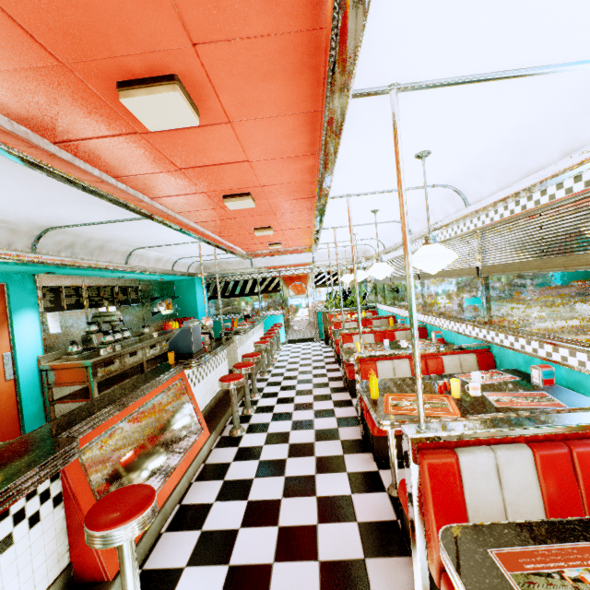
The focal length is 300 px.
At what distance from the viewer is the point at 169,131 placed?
2.13m

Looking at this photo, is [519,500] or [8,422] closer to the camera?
[519,500]

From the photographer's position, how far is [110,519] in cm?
163

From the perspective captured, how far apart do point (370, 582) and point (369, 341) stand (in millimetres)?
3876

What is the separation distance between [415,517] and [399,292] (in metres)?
5.96

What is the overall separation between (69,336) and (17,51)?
537 centimetres

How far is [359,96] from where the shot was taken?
1.74 m

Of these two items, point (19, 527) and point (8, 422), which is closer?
point (19, 527)

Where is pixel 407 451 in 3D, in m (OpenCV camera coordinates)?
(0.66, 0.93, 1.75)

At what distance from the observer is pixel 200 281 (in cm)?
1039

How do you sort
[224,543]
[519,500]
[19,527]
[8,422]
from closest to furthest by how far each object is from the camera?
[519,500] → [19,527] → [224,543] → [8,422]

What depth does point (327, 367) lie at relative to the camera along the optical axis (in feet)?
23.8

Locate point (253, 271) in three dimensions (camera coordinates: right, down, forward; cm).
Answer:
(-134, -77, 966)

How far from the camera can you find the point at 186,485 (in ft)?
10.2

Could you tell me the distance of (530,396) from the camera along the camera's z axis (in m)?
2.46

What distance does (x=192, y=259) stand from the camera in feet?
27.8

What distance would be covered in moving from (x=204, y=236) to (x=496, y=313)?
14.8ft

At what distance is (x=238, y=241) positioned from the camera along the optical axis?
6988mm

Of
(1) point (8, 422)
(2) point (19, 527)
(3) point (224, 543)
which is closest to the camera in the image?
(2) point (19, 527)

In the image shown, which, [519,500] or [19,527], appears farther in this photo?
[19,527]

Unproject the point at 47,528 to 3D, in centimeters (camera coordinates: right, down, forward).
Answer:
(-156, 148, 186)

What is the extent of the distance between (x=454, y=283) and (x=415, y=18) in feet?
12.6

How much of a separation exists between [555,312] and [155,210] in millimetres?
4287
